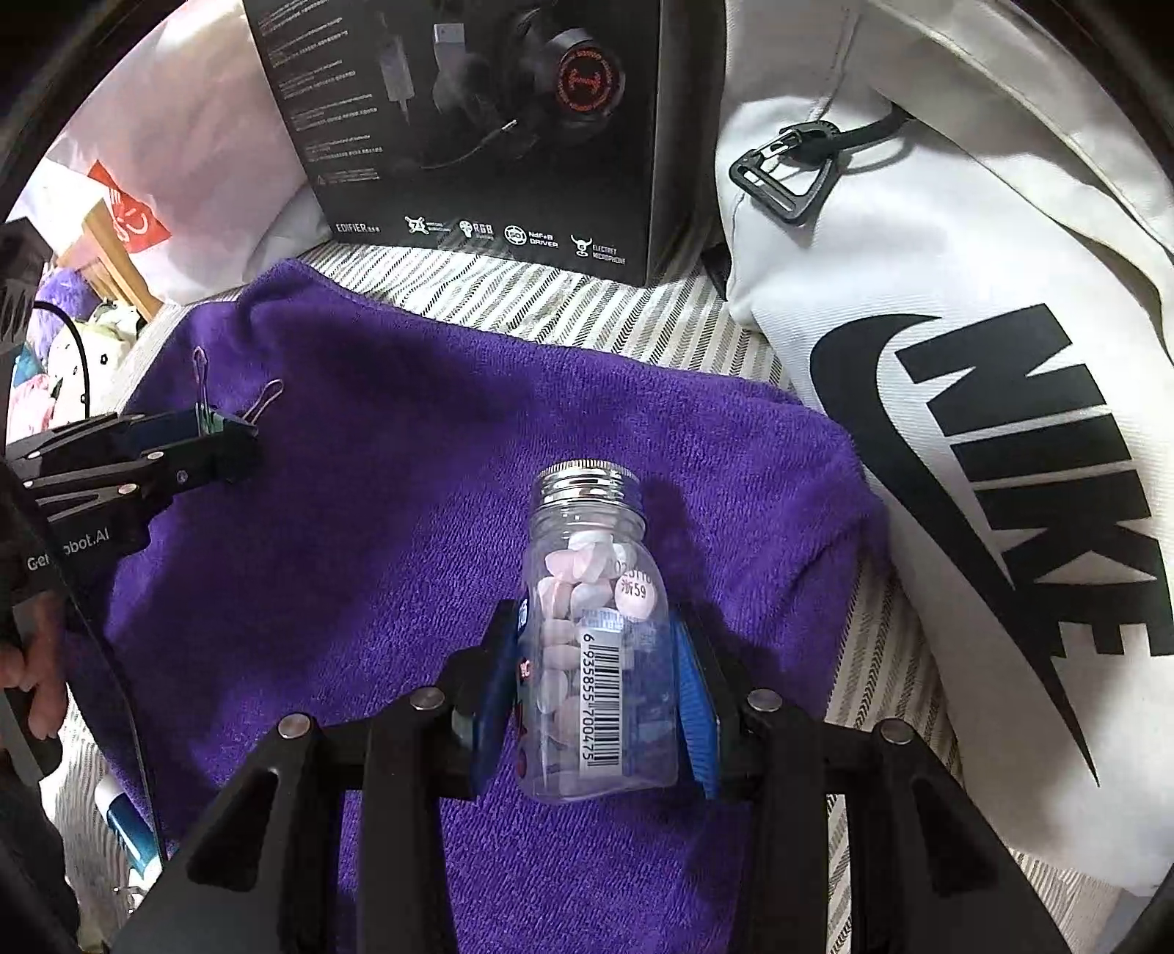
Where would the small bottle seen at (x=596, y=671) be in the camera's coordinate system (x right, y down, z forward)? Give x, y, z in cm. (0.0, 3.5, 8.6)
